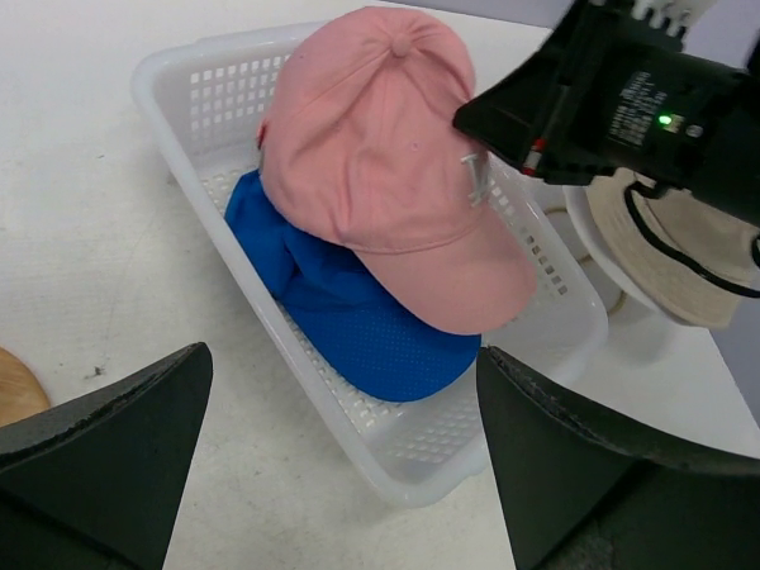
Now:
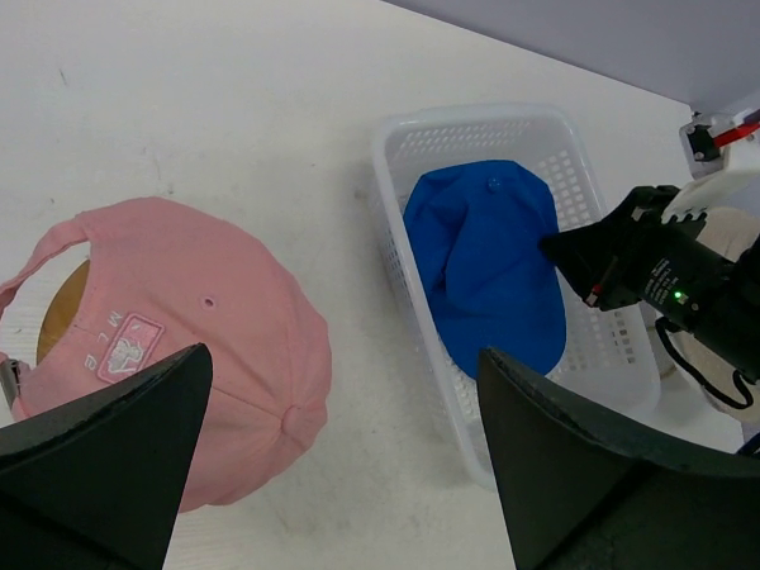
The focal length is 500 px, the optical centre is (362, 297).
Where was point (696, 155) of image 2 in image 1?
moved
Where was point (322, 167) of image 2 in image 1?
[114, 157]
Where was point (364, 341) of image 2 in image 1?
[217, 357]
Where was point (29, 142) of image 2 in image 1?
out of view
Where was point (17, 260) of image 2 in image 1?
out of view
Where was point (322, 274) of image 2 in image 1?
[138, 285]
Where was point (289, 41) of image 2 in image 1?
[41, 20]
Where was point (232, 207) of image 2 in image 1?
out of view
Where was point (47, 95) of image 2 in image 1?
out of view
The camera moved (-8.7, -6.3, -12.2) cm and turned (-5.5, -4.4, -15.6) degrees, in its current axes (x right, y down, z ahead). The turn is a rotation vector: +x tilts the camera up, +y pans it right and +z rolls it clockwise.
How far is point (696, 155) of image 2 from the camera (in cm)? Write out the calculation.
Same point in image 1: it moved, so can't triangulate
Depth ≈ 33.2 cm
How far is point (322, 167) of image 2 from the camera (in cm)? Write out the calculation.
Same point in image 1: (114, 157)
Lens distortion: small
With the camera's turn undone = (114, 157) rotated by (5.5, 4.4, 15.6) degrees = (204, 52)
Parallax in x = 204 - 322 = -118 px
Pixels from centre = 204 - 362 = -158 px
Depth = (focal length * move right - pixels from centre * move ahead) / parallax = (500 * (-8.7) - (-158) * (-12.2)) / (-118) = (-4350 - 1927.6) / (-118) = -6277.6 / (-118) = 53.2 cm
